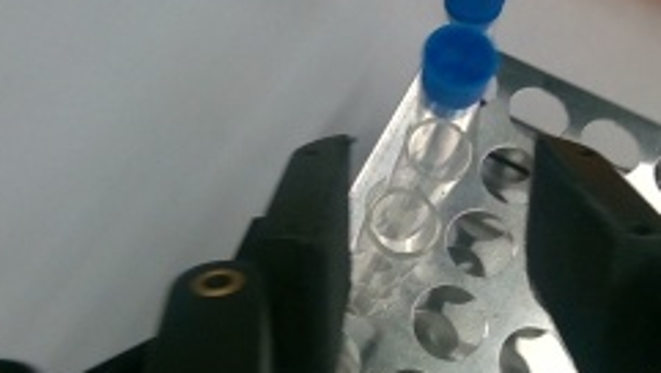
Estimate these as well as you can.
Say which is nearer to the lens: point [264, 300] or point [434, 119].
A. point [434, 119] B. point [264, 300]
B

From the camera's point of view, is point [314, 346] or point [130, 248] farther away?
A. point [130, 248] B. point [314, 346]
A

Depth to point [17, 69], please.
A. 261 millimeters B. 415 millimeters
A

Estimate depth: point [239, 322].
A. 67 millimeters B. 47 millimeters
A

